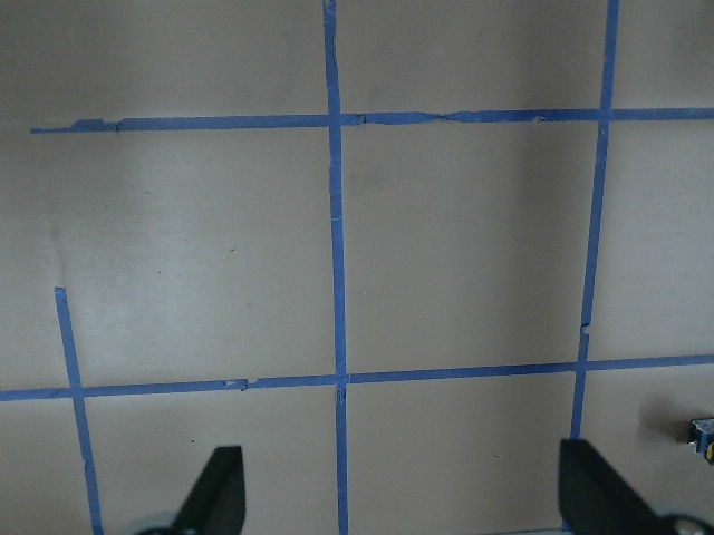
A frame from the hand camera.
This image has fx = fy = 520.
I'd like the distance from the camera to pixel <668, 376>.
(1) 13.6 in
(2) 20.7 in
(2)
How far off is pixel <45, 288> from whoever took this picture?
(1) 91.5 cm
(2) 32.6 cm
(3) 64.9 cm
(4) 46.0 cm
(4)
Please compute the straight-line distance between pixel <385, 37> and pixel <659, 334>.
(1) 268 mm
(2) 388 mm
(2)
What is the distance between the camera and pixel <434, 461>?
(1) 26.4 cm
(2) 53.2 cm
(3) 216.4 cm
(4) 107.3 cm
(2)
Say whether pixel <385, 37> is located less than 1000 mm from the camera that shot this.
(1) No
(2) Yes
(2)
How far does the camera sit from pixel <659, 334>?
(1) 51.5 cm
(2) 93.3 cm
(1)
